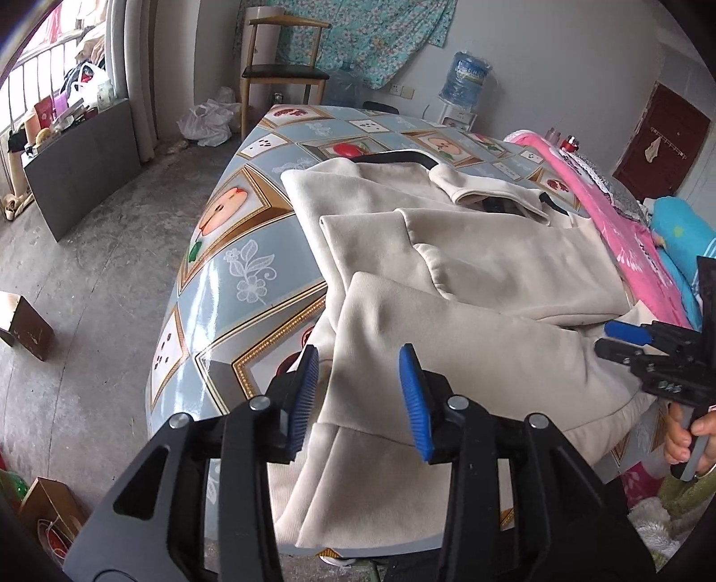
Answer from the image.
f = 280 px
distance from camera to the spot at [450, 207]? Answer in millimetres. 278 millimeters.
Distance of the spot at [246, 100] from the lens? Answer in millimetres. 982 millimeters.
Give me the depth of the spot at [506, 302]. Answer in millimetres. 211 millimeters.
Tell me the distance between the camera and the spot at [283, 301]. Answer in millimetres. 183 millimeters.
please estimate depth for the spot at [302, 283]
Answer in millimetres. 196 millimeters.
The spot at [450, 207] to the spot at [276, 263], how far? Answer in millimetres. 191 millimeters.
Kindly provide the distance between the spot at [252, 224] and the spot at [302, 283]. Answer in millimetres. 80 millimeters.
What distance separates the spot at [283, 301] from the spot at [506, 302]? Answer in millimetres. 180 millimeters.
